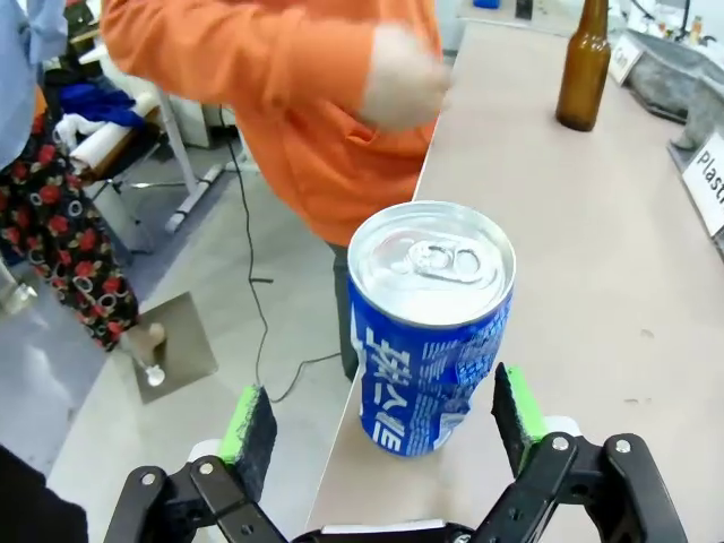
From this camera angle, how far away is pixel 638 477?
0.071m

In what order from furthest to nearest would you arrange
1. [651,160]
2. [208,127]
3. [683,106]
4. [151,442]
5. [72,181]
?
[208,127] > [151,442] > [72,181] > [683,106] > [651,160]

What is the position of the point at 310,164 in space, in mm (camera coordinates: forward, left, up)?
(483, 64, 138)

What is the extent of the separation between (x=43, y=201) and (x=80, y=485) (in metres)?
0.824

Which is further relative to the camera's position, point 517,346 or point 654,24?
point 654,24

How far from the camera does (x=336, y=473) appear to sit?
0.637ft

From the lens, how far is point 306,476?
974 millimetres

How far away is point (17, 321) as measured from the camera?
4.407 ft

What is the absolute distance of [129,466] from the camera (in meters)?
0.963

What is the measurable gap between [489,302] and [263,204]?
1.765 meters

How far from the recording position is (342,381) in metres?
1.162

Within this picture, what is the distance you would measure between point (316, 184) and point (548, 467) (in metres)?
0.468

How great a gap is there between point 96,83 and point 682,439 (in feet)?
7.069

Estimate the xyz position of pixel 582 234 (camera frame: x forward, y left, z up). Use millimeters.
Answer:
(305, -181, 36)

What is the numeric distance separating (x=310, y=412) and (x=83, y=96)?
154.1cm

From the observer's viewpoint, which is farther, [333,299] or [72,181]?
[333,299]

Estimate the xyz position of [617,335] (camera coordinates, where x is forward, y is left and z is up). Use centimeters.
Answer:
(23.9, -17.2, -3.9)

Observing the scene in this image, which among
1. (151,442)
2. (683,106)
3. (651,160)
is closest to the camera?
(651,160)

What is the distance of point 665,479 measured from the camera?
0.169 meters

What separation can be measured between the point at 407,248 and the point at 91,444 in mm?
1335

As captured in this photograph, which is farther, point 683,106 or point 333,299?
point 333,299

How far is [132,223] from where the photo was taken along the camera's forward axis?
4.996ft

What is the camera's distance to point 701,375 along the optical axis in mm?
209
